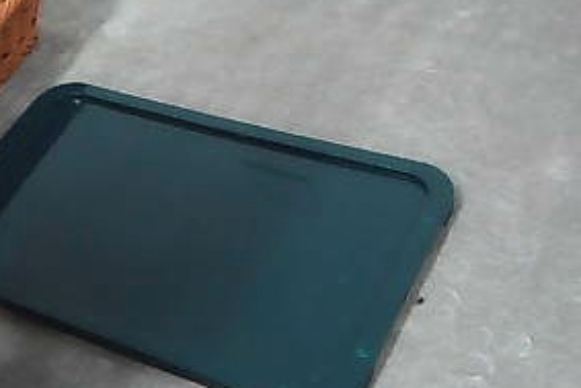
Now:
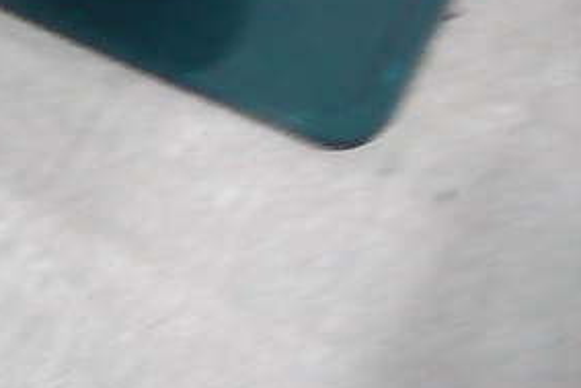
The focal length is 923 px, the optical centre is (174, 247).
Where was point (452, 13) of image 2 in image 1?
[421, 298]
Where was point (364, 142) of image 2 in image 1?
out of view
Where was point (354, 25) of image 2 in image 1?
[329, 314]
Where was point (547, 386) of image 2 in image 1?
out of view
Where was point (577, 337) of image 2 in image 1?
out of view
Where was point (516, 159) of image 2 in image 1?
out of view
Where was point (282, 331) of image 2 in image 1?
out of view
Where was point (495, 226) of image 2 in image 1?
out of view
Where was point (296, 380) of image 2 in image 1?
out of view
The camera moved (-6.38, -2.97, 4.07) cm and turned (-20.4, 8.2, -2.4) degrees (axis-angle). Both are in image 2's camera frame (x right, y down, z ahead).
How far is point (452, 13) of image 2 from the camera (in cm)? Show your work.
In image 1: (421, 298)
Lens distortion: small
With the camera's turn undone = (421, 298) rotated by (20.4, -8.2, 2.4) degrees = (295, -29)
Shift in x = 295 − 452 = -157 px
Pixels from centre = 295 − 174 = 121 px
Depth = (focal length × move right − pixels from centre × move ahead) / shift = (923 × (-6.38) − 121 × 4.07) / (-157) = (-5888.74 − 492.47) / (-157) = -6381.21 / (-157) = 40.6 cm
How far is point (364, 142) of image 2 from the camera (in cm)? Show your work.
In image 1: out of view, so can't triangulate
Depth by eye ≈ 37.7 cm
